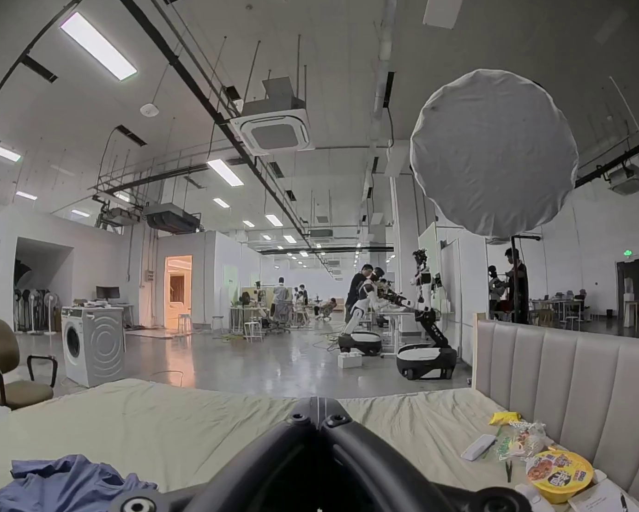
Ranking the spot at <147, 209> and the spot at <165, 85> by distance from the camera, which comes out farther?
spot at <147, 209>

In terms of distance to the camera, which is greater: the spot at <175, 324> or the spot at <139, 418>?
spot at <175, 324>

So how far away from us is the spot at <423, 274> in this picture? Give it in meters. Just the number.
2.81

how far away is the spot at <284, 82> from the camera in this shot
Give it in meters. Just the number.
4.59

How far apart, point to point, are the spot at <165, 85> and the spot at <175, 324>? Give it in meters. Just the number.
6.25

